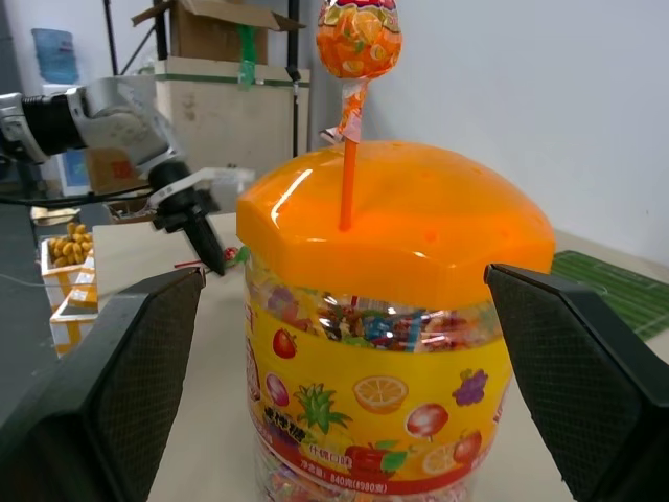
Q: Distance from camera: which is greater, the surface at <457, 254> or the surface at <213, 55>?
A: surface at <213, 55>
Q: Who's farther from the camera here, the surface at <598, 367> or the surface at <317, 182>?
A: surface at <317, 182>
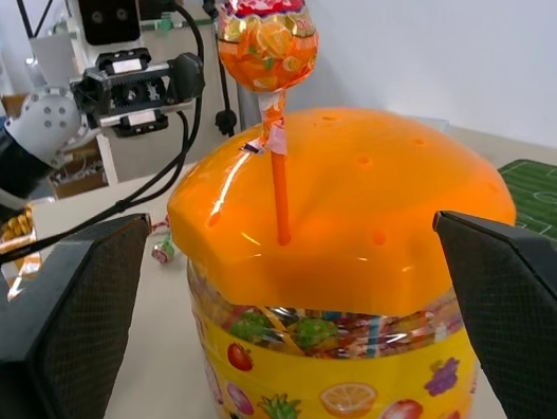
Q: Distance from camera: which is greater, the surface at <465, 313> or the surface at <535, 161>?
A: surface at <535, 161>
Q: Who's farther from the camera here, the surface at <15, 408> or the surface at <248, 73>?
A: surface at <248, 73>
